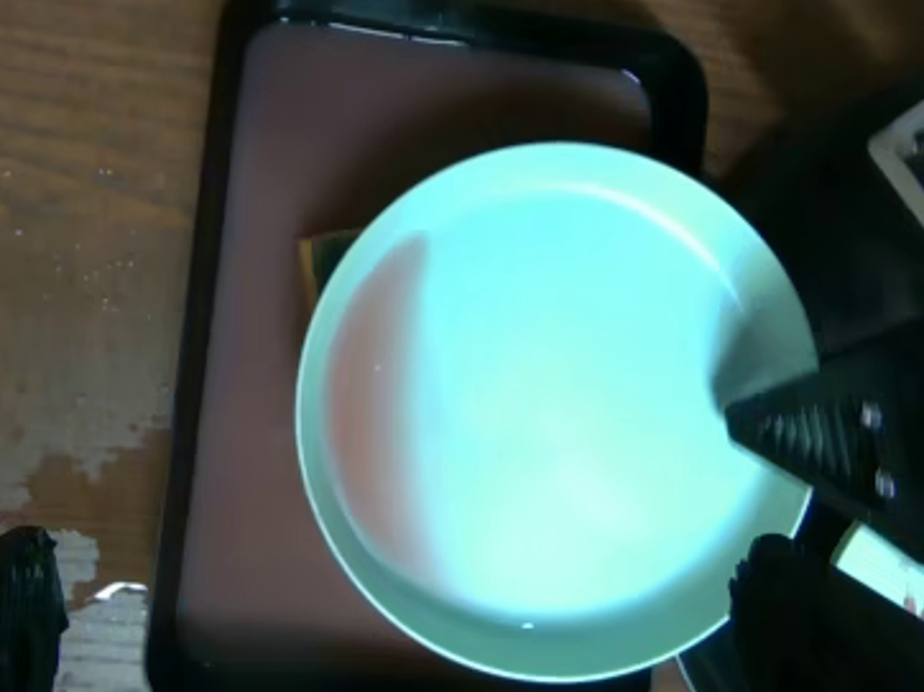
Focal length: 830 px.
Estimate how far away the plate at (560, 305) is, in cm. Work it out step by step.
True size ≈ 18.5 cm
Edge pixels: (539, 680), (569, 145)
Apparent size = sqrt((569 - 539)^2 + (680 - 145)^2) = 536 px
Depth = focal length * true size / apparent size = 830 * 18.5 / 536 = 28.6 cm
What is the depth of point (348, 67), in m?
0.336
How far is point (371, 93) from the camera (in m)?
0.337
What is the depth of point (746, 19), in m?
0.367
